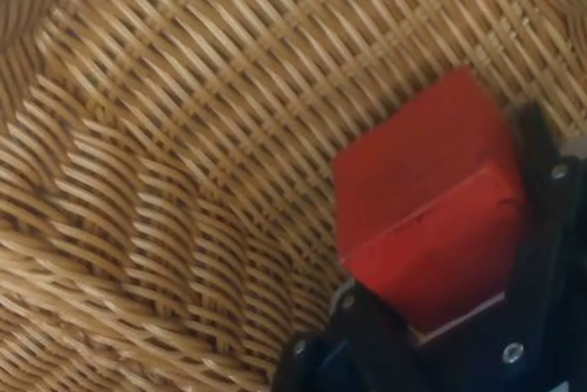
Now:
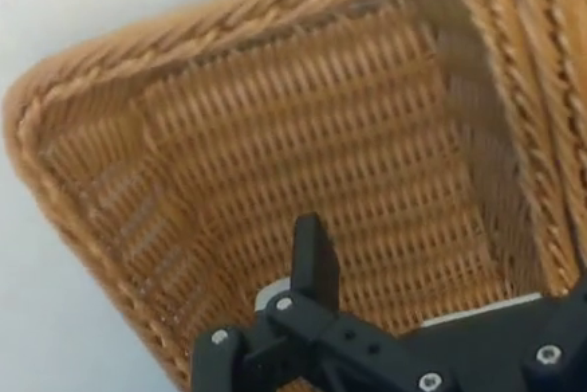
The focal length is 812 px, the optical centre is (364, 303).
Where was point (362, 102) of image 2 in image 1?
out of view
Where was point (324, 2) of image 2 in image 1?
out of view
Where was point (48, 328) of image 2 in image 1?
out of view
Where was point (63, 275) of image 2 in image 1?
out of view
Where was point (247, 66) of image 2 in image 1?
out of view
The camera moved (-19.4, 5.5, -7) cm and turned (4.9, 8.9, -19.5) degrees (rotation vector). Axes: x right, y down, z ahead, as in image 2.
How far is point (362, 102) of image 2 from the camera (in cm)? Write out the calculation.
In image 1: out of view, so can't triangulate
Estimated depth ≈ 35.9 cm
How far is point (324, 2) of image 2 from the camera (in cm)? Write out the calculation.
In image 1: out of view, so can't triangulate
Estimated depth ≈ 27.5 cm
